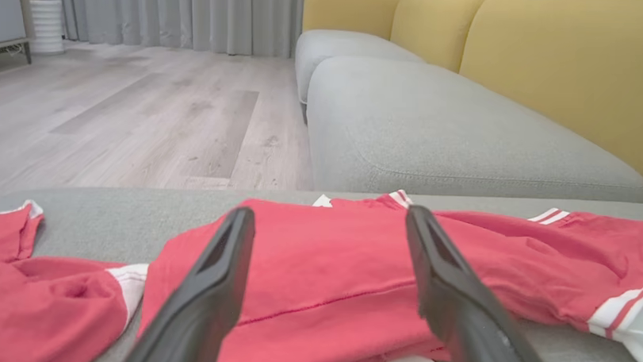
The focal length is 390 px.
I want the depth gap: how far behind the spot at (581, 352) is the spot at (227, 167)? Use centimetres. Reply in plain English.
The spot at (227, 167) sits deeper in the scene than the spot at (581, 352), by 110.1 cm.
Is the spot at (427, 70) less than 300 cm away from where the picture was taken? (yes/no)
yes
Guess how far the spot at (297, 349) is from the lens. Use centimetres. Reply in plain English.
The depth of the spot at (297, 349) is 19.7 cm.
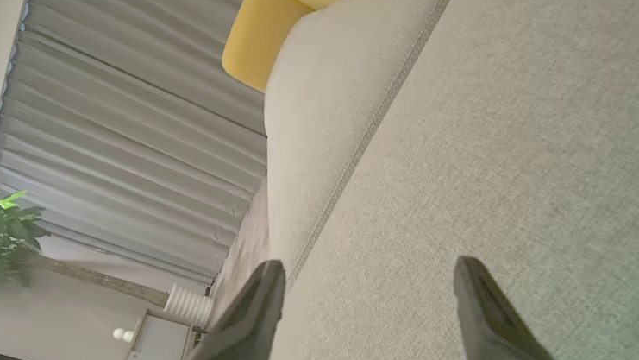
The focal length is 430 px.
I want the depth gap: how far behind the spot at (634, 341) is the spot at (122, 255)? Use centimetres. Reply in plain English.
The spot at (122, 255) sits deeper in the scene than the spot at (634, 341), by 392.3 cm.
Is the spot at (28, 215) less than 700 cm away from where the picture was taken? (yes/no)
yes
Guess how far the spot at (318, 68) is from the lens. Use centimetres. Reply in plain English.
The depth of the spot at (318, 68) is 94.4 cm.
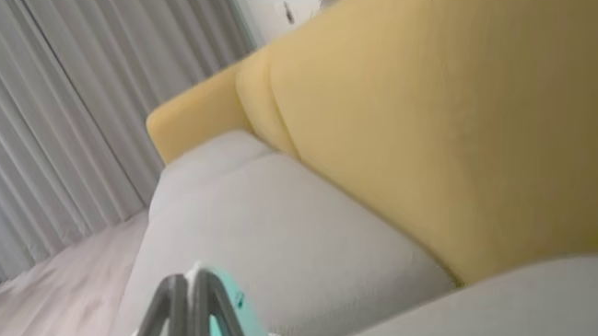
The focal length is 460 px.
Is the spot at (412, 131) less than 100 cm away from where the picture was taken? (yes/no)
yes
Guess how far the spot at (41, 259) is from the lens. Use centimetres. Reply in plain English.
The depth of the spot at (41, 259) is 351.9 cm.
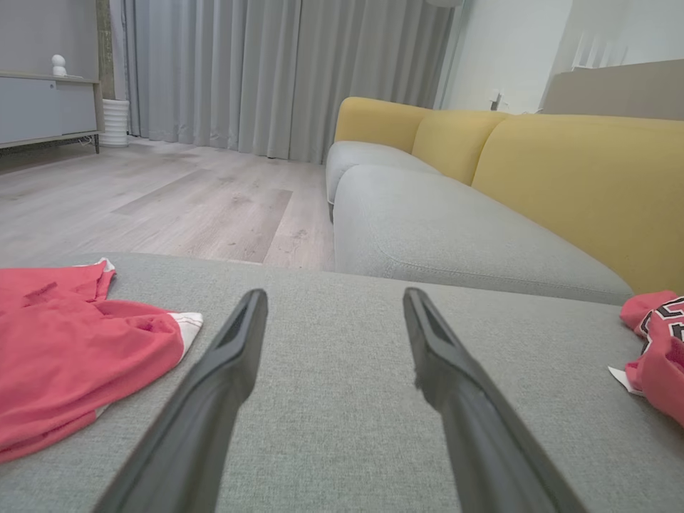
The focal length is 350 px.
Is the spot at (442, 358) less than 20 cm away from where the picture was taken? (yes/no)
yes
Guess how far the spot at (258, 120) is from the lens. Use centimetres. Reply in plain English.
The depth of the spot at (258, 120) is 346.8 cm.
